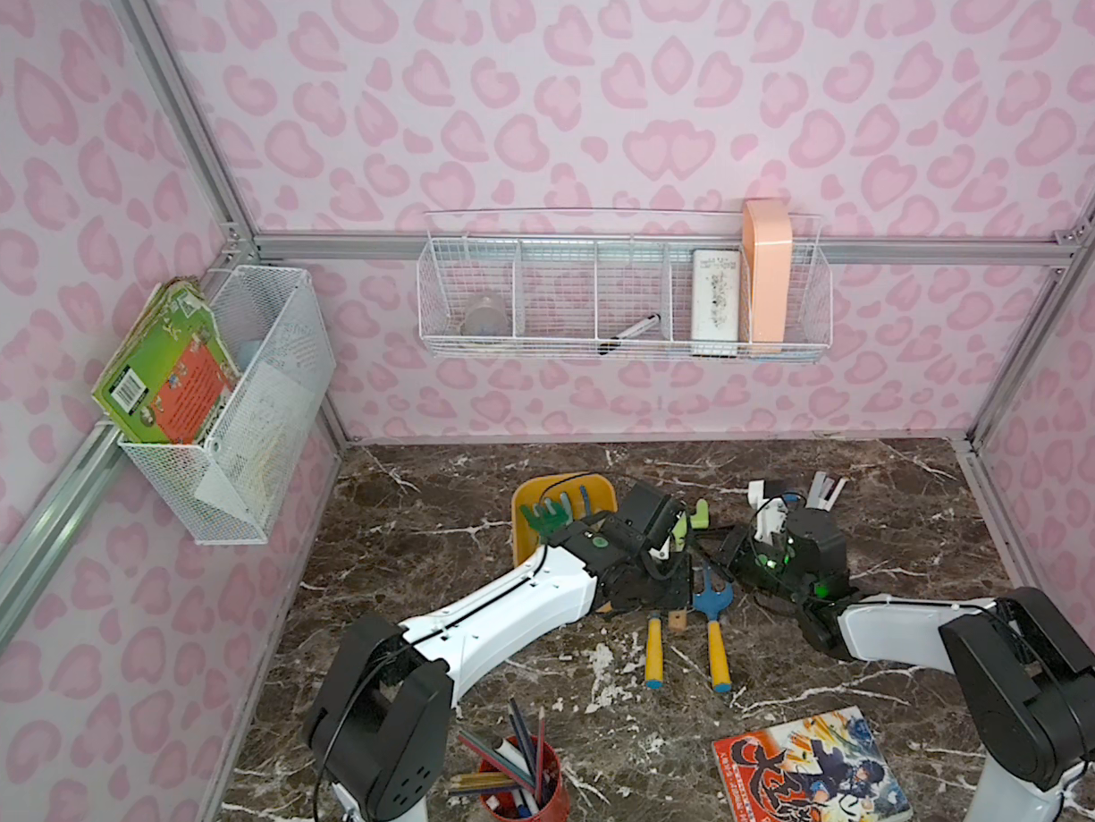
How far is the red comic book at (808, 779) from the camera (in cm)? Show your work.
Real span ≈ 22.0 cm
Endpoints: (727, 803), (890, 755)
Apparent span = √((890 - 727)² + (803 - 755)²) = 170 px
Focal length ≈ 670 px
Distance from the camera = focal length × real span / apparent span = 670 × 22.0 / 170 = 86.7 cm
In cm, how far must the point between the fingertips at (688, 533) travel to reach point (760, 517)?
10.7
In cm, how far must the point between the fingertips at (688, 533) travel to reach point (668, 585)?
15.3
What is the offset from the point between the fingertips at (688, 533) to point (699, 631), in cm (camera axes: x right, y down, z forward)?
2.2, 14.8, 6.2
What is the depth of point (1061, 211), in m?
0.956
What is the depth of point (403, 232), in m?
0.965
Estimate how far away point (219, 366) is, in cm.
82.0
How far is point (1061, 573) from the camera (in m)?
1.071
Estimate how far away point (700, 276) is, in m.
0.938
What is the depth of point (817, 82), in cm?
83.5
